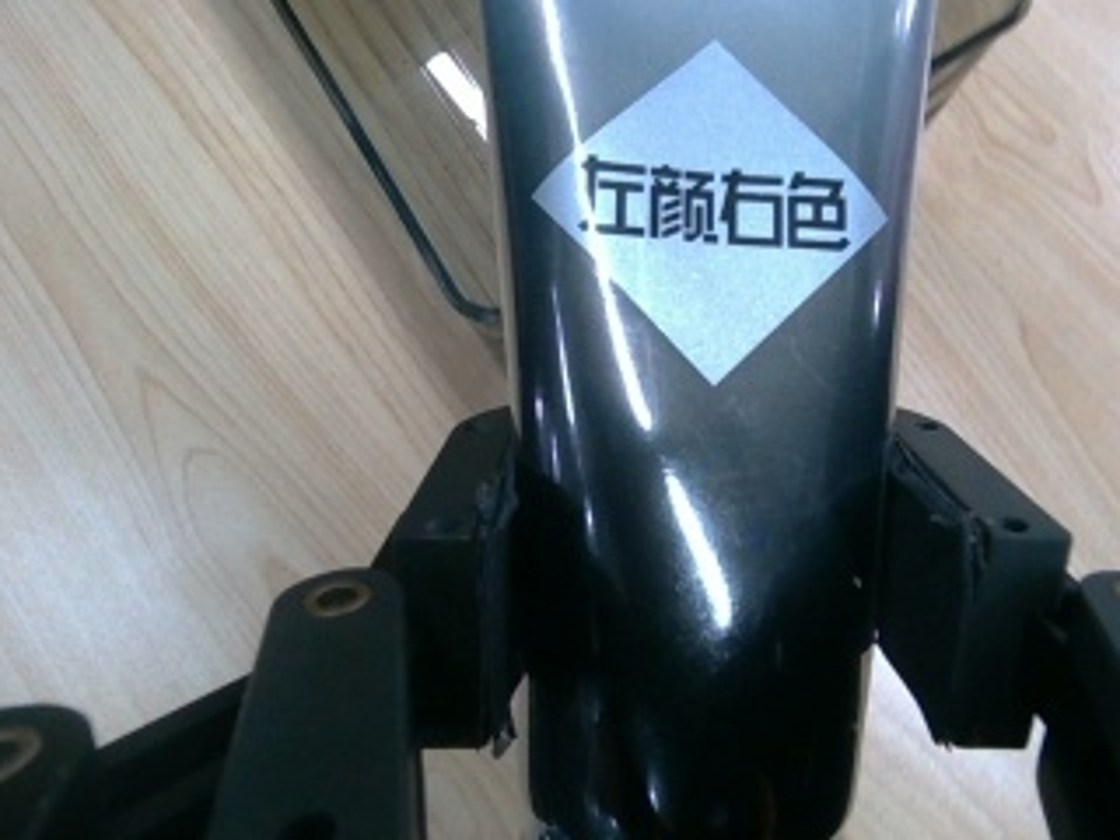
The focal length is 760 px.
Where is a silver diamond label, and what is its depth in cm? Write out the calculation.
Position in the image: (719, 215)
Opposite edges: (621, 117), (804, 300)
Size in pixels = √((804 - 621)² + (300 - 117)²) = 259 px
Actual size ≈ 2.5 cm
Distance = focal length · actual size / size in pixels = 760 · 2.5 / 259 = 7.3 cm
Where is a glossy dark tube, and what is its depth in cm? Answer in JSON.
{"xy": [705, 124], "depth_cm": 7.2}
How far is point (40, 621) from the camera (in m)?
0.225
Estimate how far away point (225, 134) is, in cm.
25.0
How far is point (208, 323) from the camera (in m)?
0.240
